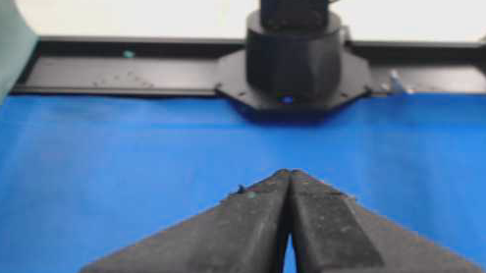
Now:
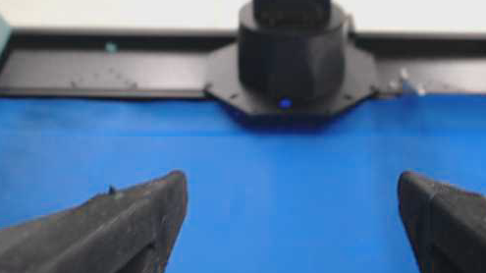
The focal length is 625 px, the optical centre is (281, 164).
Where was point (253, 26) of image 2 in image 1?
[260, 31]
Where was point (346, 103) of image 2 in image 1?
[342, 100]
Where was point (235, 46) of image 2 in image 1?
[242, 51]
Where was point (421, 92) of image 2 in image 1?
[410, 92]
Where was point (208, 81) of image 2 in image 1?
[218, 82]
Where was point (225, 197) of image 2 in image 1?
[235, 178]
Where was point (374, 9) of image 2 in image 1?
[371, 29]
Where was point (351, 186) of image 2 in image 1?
[347, 170]
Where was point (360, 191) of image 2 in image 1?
[354, 174]
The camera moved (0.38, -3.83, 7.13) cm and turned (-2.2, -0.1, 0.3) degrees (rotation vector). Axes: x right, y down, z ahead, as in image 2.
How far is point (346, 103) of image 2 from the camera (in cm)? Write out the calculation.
In image 1: (342, 100)
Lens distortion: small
With the camera's turn undone = (342, 100) rotated by (2.2, 0.1, -0.3) degrees = (343, 75)
Shift in y = 75 − 103 = -28 px
Pixels from centre = 75 − 164 = -89 px
Depth = (focal length × move down − pixels from centre × move ahead) ÷ shift = (625 × (-3.83) − (-89) × 7.13) ÷ (-28) = (-2393.75 − (-634.57)) ÷ (-28) = -1759.18 ÷ (-28) = 62.8 cm
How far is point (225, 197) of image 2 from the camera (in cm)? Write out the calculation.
In image 1: (235, 178)
Lens distortion: small
With the camera's turn undone = (235, 178) rotated by (2.2, 0.1, -0.3) degrees = (236, 154)
Shift in y = 154 − 197 = -43 px
Pixels from centre = 154 − 164 = -10 px
Depth = (focal length × move down − pixels from centre × move ahead) ÷ shift = (625 × (-3.83) − (-10) × 7.13) ÷ (-43) = (-2393.75 − (-71.3)) ÷ (-43) = -2322.45 ÷ (-43) = 54.0 cm
